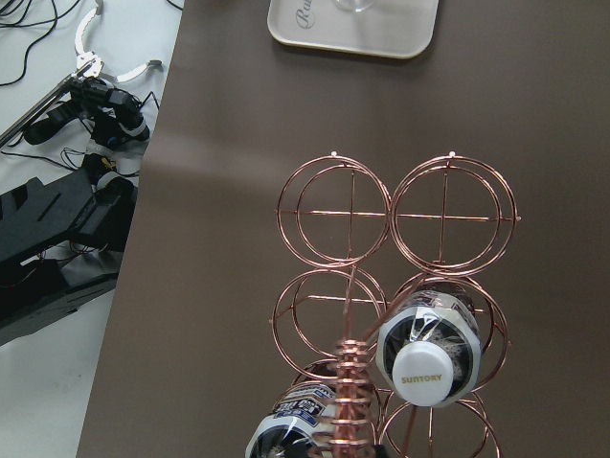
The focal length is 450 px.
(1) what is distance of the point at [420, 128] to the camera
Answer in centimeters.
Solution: 58.0
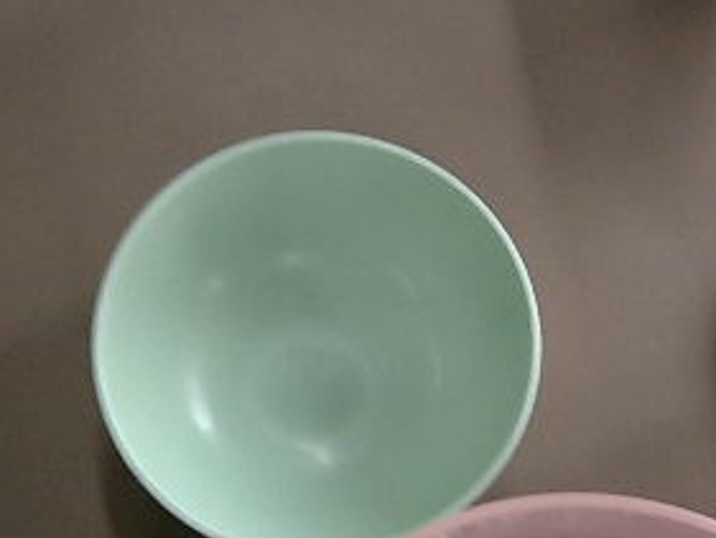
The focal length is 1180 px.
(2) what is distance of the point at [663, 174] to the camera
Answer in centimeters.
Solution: 46.0
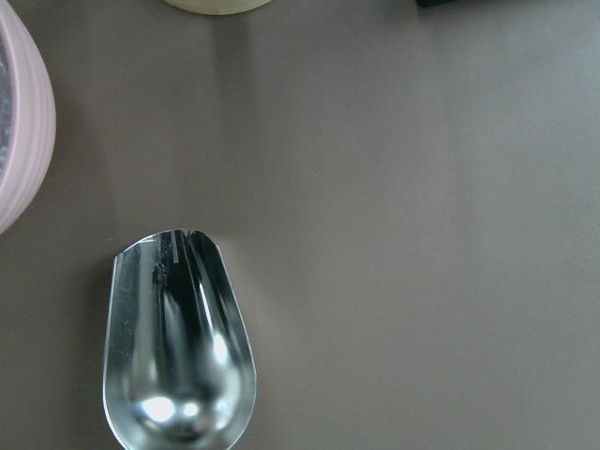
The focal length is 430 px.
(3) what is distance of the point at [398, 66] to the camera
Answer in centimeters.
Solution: 29.4
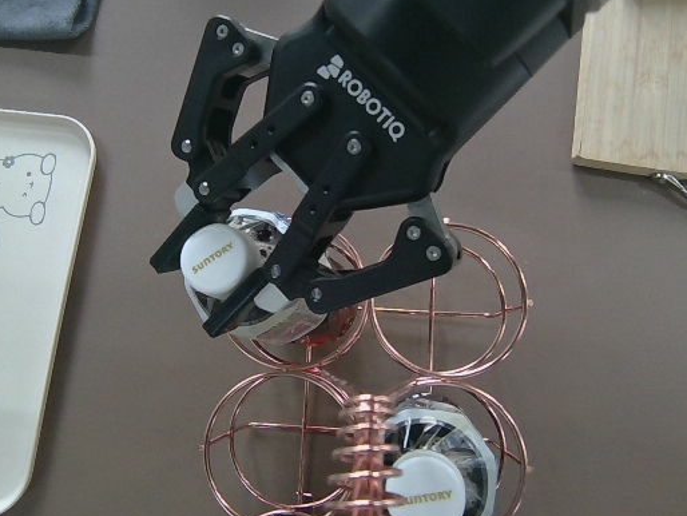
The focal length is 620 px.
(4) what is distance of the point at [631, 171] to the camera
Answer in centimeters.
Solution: 48.7
